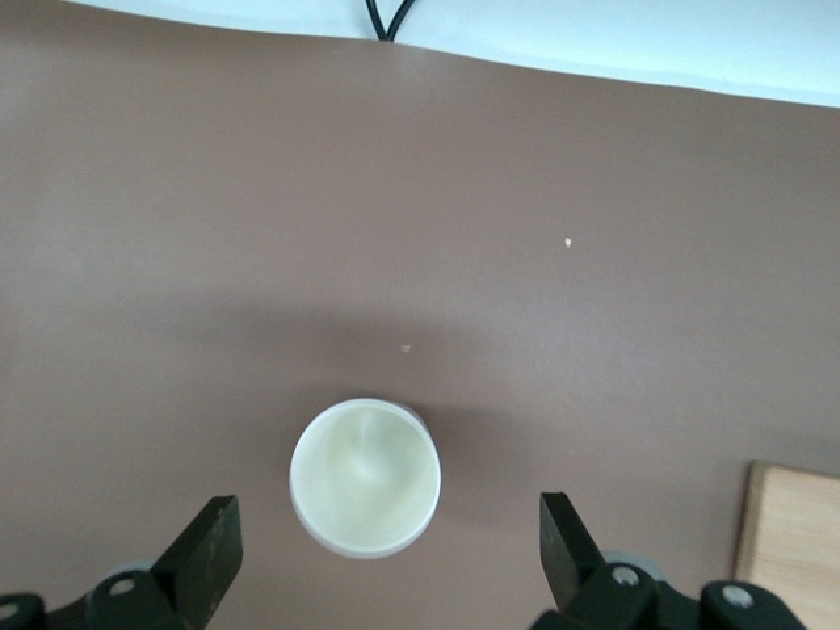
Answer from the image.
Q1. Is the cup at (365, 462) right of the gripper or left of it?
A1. Left

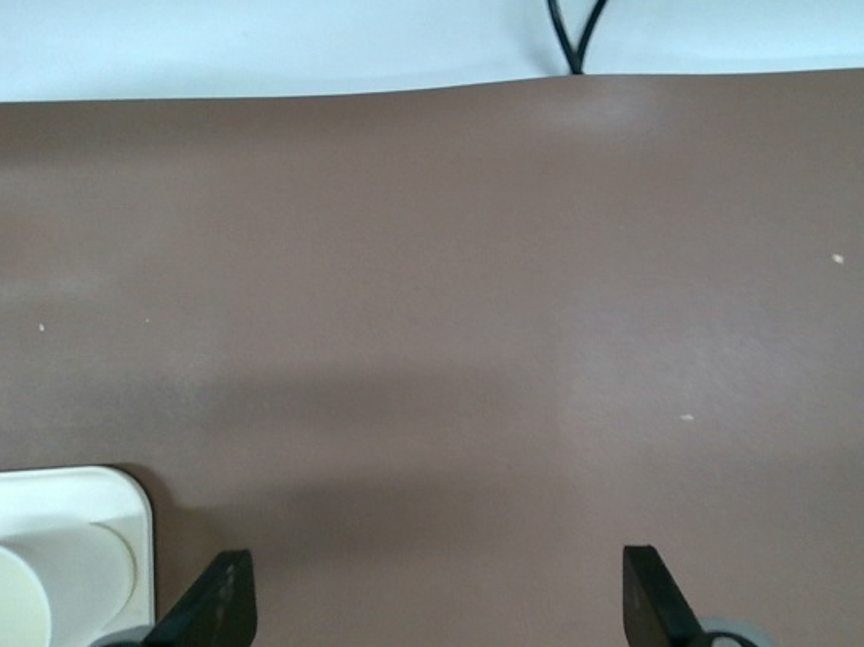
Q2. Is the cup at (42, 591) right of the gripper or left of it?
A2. Left

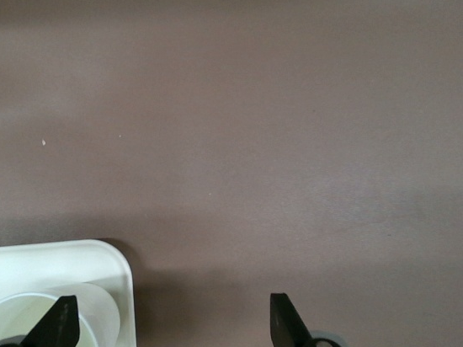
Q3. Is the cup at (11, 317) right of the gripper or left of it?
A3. Left

